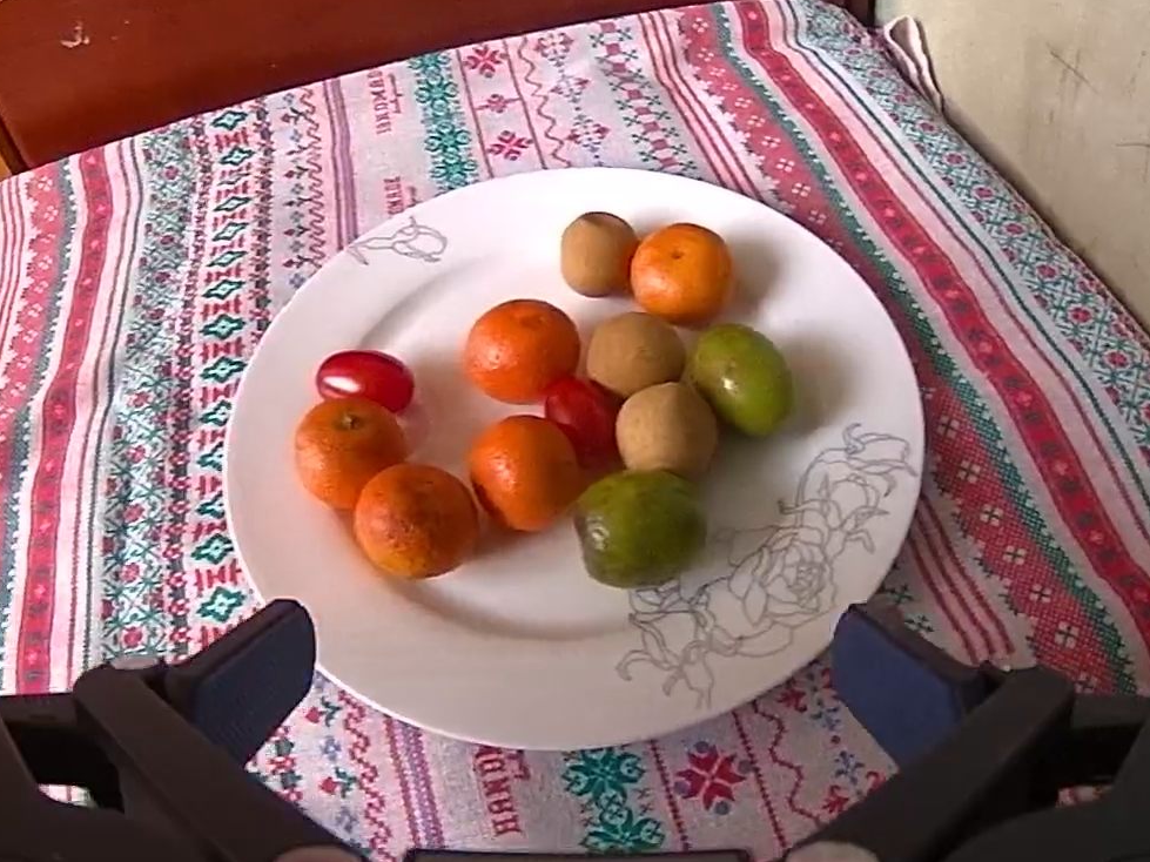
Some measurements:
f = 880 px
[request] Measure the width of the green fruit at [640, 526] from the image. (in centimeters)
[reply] 3.0cm.
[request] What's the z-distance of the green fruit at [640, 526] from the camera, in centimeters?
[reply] 20.4cm.
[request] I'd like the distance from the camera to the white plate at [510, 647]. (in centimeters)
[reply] 21.1cm.
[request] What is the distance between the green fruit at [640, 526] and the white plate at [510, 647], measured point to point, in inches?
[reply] 1.8in.
